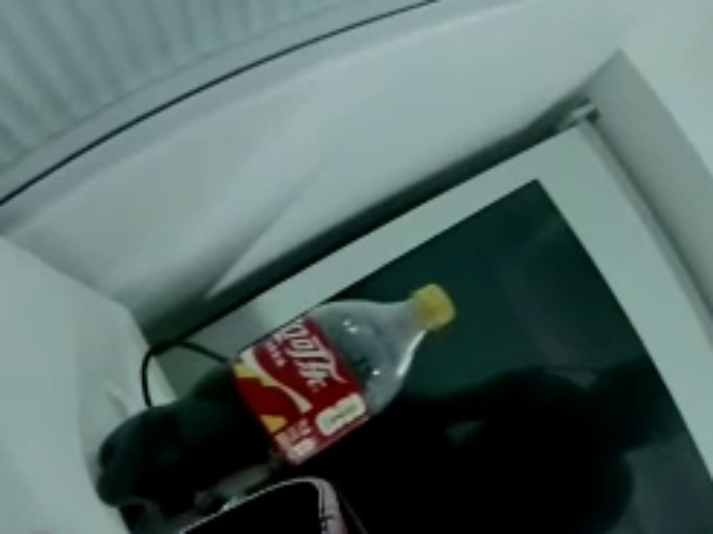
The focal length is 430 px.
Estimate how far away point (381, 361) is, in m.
0.25
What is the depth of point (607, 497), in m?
0.38
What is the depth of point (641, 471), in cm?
38.7
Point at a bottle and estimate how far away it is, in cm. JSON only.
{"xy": [311, 381], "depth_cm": 24.0}
